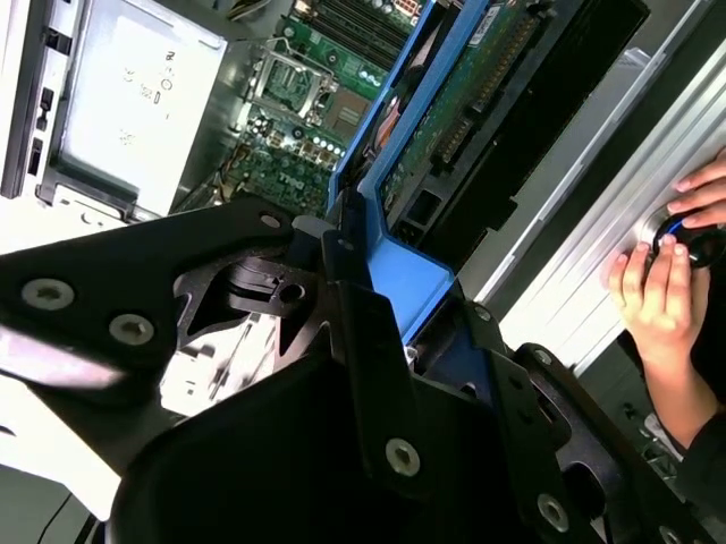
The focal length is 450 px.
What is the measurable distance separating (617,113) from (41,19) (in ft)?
1.140

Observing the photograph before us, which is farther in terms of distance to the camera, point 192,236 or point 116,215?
point 116,215

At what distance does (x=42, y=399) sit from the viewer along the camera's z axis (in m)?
0.063

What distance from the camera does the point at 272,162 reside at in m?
0.442

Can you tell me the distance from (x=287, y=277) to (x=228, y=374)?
508mm

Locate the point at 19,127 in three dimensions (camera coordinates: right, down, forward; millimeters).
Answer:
(-213, -89, 277)

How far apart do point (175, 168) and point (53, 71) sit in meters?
0.085

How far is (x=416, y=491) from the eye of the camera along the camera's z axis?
62 mm

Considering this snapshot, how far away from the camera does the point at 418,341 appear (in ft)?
0.447

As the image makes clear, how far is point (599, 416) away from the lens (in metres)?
0.108

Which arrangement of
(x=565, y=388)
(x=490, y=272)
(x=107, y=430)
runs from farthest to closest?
(x=490, y=272), (x=565, y=388), (x=107, y=430)

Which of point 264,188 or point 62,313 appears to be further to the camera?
point 264,188

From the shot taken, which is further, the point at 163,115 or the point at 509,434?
the point at 163,115

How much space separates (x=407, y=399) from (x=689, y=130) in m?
0.526

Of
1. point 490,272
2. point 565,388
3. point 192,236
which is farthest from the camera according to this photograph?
point 490,272

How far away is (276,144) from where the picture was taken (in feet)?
1.393

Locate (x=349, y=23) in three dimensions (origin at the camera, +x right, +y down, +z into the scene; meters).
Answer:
(-0.010, -0.212, 0.384)

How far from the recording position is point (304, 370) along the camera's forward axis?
0.268 feet

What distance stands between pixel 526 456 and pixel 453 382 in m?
0.034

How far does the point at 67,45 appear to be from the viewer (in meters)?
0.260

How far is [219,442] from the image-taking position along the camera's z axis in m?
0.063

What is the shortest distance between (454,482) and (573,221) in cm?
27.9

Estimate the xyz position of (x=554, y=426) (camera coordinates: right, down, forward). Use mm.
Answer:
(48, 39, 110)
